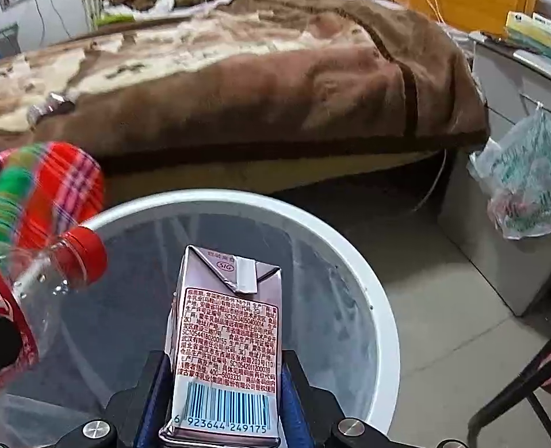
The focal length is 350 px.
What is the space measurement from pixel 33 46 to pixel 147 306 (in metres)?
2.73

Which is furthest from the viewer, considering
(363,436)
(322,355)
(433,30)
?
(433,30)

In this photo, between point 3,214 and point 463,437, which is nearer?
point 3,214

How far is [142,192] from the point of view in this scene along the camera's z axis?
23.89 inches

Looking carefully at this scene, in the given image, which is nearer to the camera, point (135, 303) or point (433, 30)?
point (135, 303)

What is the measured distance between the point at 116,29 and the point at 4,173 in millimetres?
1423

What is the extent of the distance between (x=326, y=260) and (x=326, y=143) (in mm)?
495

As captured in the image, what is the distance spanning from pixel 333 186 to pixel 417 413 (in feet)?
1.71

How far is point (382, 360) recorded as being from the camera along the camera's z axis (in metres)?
0.15

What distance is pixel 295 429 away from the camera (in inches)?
3.07

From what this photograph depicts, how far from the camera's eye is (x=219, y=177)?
646mm

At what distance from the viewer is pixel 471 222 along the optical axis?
0.83 metres

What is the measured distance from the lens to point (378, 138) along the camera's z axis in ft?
2.30

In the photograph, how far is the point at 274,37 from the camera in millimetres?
951

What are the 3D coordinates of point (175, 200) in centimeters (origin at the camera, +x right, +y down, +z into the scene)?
(-7.2, -1.8, 25.0)

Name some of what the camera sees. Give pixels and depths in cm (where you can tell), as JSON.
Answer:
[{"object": "small drink carton", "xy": [224, 348], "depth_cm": 10.1}, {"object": "hanging plastic bag", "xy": [525, 182]}, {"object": "grey cabinet", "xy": [488, 259], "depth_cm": 80.3}]

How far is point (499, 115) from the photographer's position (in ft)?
2.13

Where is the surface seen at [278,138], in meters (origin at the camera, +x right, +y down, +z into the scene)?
(0.008, -0.157, 0.636)
